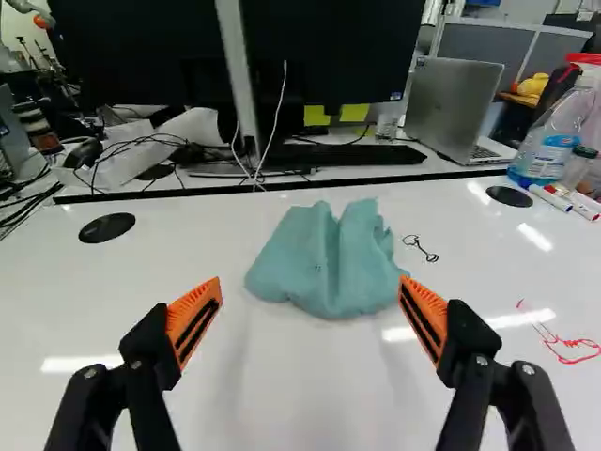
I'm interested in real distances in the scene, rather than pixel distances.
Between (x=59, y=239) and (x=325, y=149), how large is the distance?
0.576 m

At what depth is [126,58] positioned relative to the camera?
0.410 metres

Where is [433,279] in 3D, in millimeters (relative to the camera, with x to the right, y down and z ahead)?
(177, 65, 318)

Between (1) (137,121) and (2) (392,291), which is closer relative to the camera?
(2) (392,291)

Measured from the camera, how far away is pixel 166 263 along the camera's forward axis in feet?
1.080

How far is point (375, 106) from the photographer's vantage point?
2.251 feet

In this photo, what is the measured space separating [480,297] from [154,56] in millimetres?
677

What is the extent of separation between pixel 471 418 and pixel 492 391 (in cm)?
2.9

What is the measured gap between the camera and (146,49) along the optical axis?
404 millimetres

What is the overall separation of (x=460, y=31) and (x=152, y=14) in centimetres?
245.5

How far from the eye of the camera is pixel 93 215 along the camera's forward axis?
41.1 centimetres

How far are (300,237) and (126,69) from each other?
475 mm

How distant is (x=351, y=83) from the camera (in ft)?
1.705

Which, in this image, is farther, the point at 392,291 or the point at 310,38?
the point at 310,38

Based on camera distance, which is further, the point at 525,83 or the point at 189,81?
the point at 525,83

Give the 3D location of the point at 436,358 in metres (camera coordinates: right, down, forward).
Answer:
(0.072, 0.071, 0.126)

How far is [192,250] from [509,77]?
10.020 feet

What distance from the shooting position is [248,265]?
1.090ft

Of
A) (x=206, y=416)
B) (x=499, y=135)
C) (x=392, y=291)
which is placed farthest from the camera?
(x=499, y=135)

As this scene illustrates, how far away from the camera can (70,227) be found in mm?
380

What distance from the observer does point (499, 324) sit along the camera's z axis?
26.6cm

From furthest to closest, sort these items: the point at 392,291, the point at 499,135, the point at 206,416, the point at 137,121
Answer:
the point at 499,135, the point at 137,121, the point at 392,291, the point at 206,416

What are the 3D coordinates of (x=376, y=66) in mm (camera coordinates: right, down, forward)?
(152, -380, 504)
